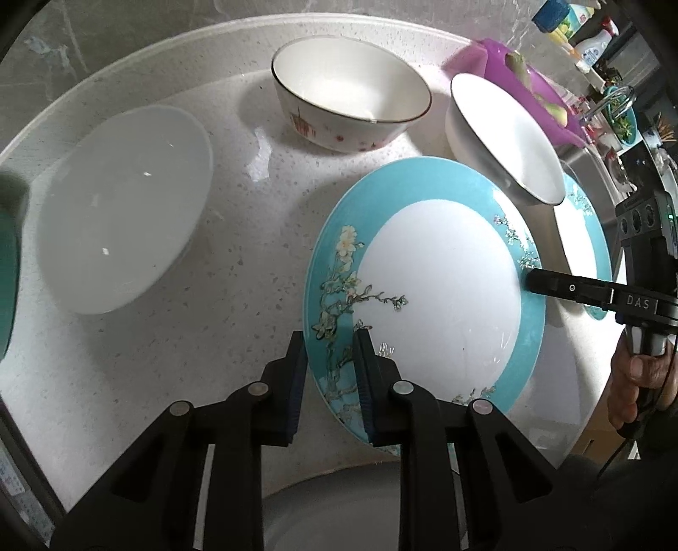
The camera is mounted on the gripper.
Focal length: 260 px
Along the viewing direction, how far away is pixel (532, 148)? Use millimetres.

215 mm

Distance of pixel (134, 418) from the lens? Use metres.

0.105 m

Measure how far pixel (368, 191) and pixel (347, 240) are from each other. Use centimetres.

3.0 cm

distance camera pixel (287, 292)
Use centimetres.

14.9 cm

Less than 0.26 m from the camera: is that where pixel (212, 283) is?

yes

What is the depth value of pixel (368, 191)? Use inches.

5.2 in

